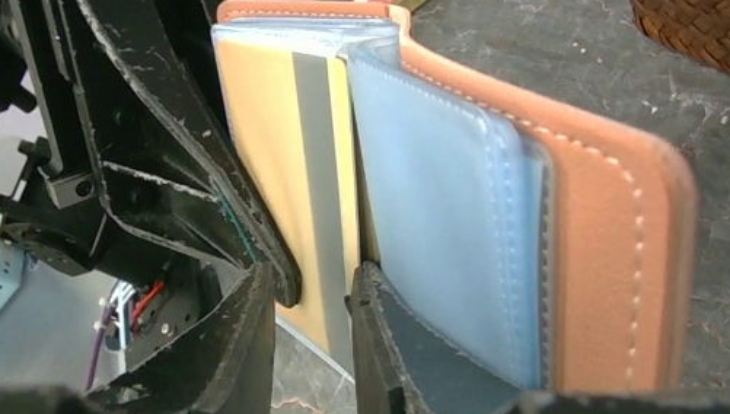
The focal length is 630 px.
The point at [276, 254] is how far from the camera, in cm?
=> Looks like 17.3 centimetres.
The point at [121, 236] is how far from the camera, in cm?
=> Looks like 49.8 centimetres.
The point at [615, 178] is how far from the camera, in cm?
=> Looks like 8.8 centimetres.
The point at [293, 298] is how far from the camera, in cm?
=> Looks like 17.7 centimetres.
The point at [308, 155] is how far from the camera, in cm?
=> Looks like 14.8 centimetres.
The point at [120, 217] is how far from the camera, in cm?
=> Looks like 20.9 centimetres.
